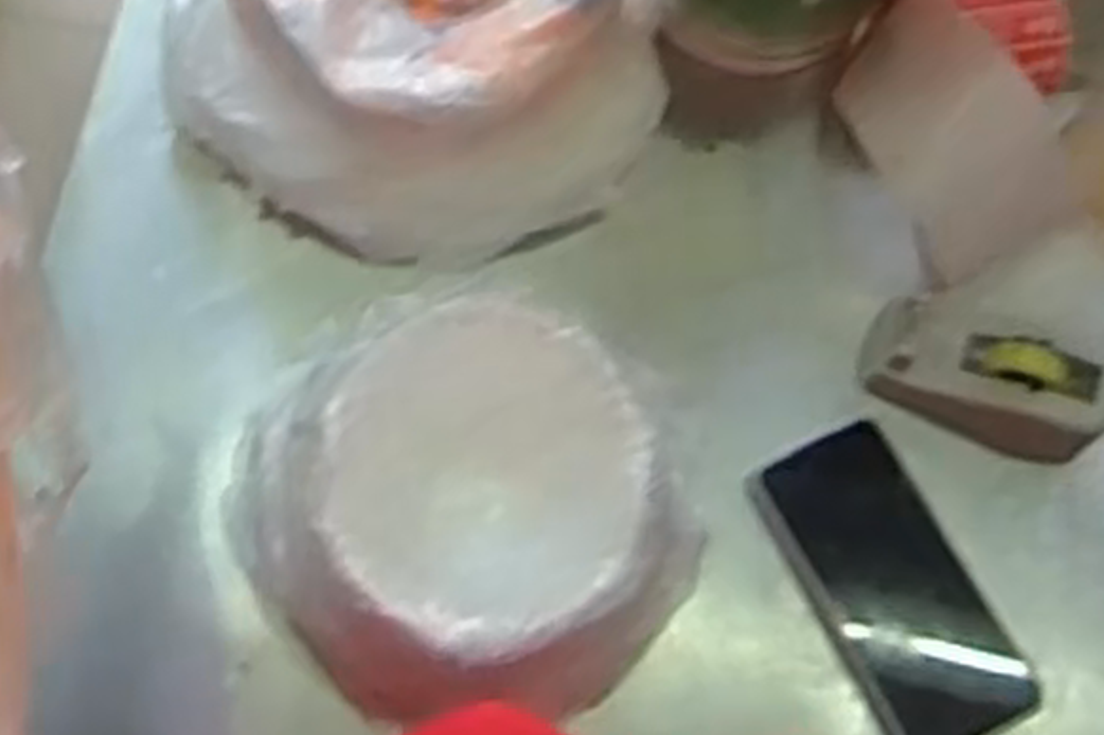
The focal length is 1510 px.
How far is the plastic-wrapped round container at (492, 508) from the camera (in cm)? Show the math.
Opposite edges: (228, 529), (699, 529)
Physical size ≈ 22.9 cm
Size in pixels = 699 - 228 = 471 px
Distance = focal length × physical size / size in pixels = 1510 × 22.9 / 471 = 73.4 cm
